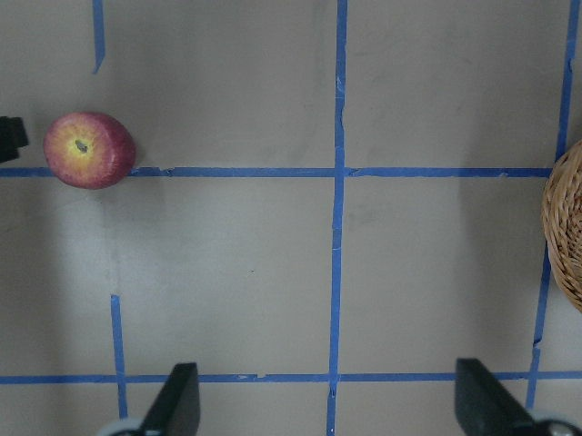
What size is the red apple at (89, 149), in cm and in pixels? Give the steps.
Real span ≈ 6.8 cm
Edge pixels: (89, 113), (89, 188)
Span in the image = 188 - 113 = 75 px
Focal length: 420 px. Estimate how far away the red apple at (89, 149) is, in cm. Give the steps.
Depth = focal length * real span / span in the image = 420 * 6.8 / 75 = 38.1 cm
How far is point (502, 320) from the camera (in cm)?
48.4
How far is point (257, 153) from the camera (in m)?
0.44
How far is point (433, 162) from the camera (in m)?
0.45
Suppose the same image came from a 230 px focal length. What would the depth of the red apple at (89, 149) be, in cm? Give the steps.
Depth = focal length * real span / span in the image = 230 * 6.8 / 75 = 20.9 cm
